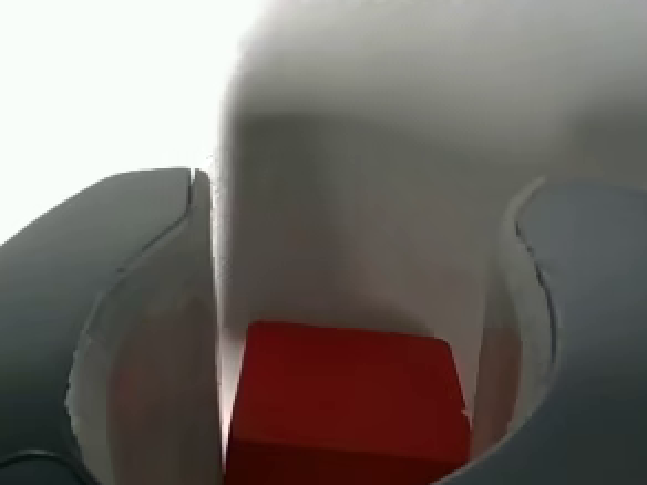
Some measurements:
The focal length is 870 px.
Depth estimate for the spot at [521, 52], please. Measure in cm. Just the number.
15.7
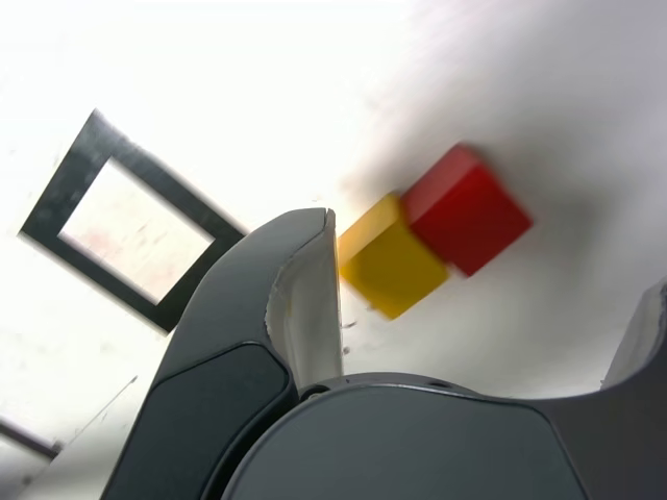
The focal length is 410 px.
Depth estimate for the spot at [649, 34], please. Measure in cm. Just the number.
17.8
